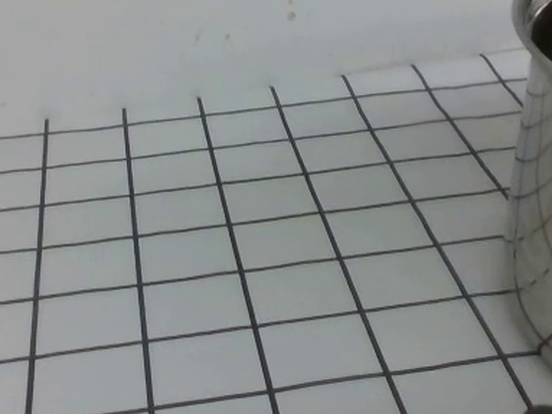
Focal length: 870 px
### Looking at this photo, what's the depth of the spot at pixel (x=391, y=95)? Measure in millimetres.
Depth: 547 mm.

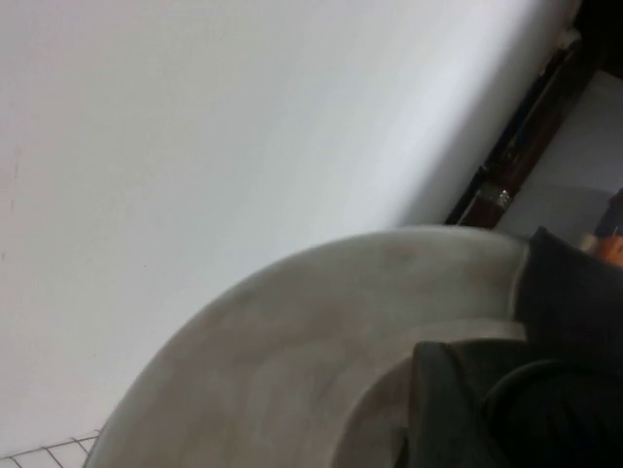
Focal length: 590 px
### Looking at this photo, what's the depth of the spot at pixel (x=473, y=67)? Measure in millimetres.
Depth: 1045 mm.

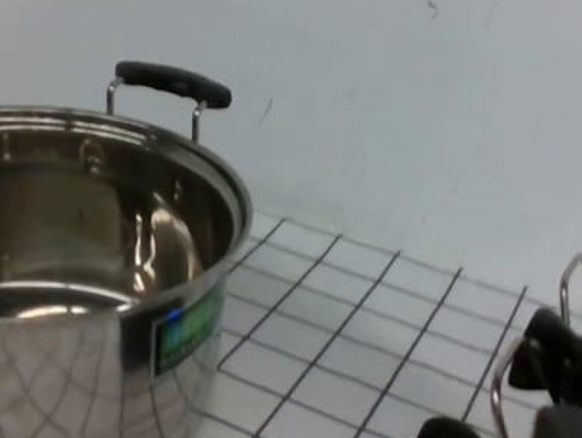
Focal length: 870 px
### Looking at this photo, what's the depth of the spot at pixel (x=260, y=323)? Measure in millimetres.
Depth: 571 mm.

